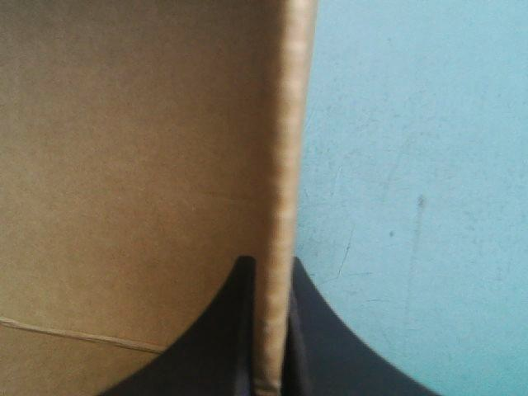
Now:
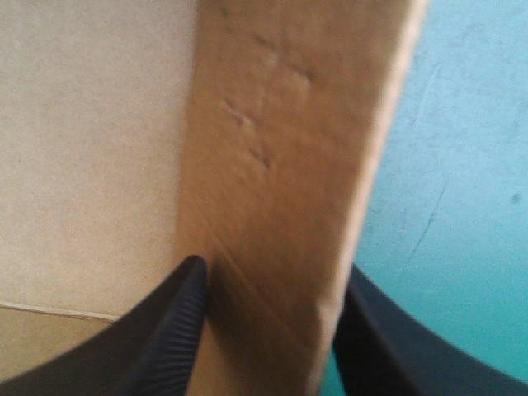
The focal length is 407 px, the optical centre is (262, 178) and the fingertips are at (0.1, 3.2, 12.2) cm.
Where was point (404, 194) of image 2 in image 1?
[332, 232]
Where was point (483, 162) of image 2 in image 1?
[371, 214]
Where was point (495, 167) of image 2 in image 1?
[377, 217]
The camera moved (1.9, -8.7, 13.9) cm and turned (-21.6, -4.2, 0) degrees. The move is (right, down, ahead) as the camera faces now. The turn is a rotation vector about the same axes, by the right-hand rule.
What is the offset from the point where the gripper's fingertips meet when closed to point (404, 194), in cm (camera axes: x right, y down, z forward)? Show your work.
Same point in image 1: (332, 232)
Lens distortion: small
Without the rotation = (332, 232) rotated by (21.6, 4.2, 0) degrees = (365, 76)
Disparity in y = 76 − 194 = -118 px
Pixels from centre = 76 − 178 = -102 px
Depth = (focal length × move down − pixels from centre × move ahead) / disparity = (407 × (-8.7) − (-102) × 13.9) / (-118) = (-3540.9 − (-1417.8)) / (-118) = -2123.1 / (-118) = 18.0 cm
Right of the camera = (x − centre x) × depth / focal length = (404 − 262) × 18.0 / 407 = 6.3 cm
Down from the camera = (y − centre y) × depth / focal length = (194 − 178) × 18.0 / 407 = 0.7 cm
Offset = (right, down, depth) − fingertips = (6.3, 0.7, 18.0) − (0.1, 3.2, 12.2) = (6.2, -2.5, 5.8) cm
Is that point where the fingertips would close? no
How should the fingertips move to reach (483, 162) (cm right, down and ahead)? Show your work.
Same point in image 1: (371, 214)
Lens distortion: small
Without the rotation = (371, 214) rotated by (21.6, 4.2, 0) degrees = (409, 56)
Disparity in y = 56 − 162 = -106 px
Pixels from centre = 56 − 178 = -122 px
Depth = (focal length × move down − pixels from centre × move ahead) / disparity = (407 × (-8.7) − (-122) × 13.9) / (-106) = (-3540.9 − (-1695.8)) / (-106) = -1845.1 / (-106) = 17.4 cm
Right of the camera = (x − centre x) × depth / focal length = (483 − 262) × 17.4 / 407 = 9.4 cm
Down from the camera = (y − centre y) × depth / focal length = (162 − 178) × 17.4 / 407 = -0.7 cm
Offset = (right, down, depth) − fingertips = (9.4, -0.7, 17.4) − (0.1, 3.2, 12.2) = (9.3, -3.9, 5.2) cm
Is that point where the fingertips would close? no
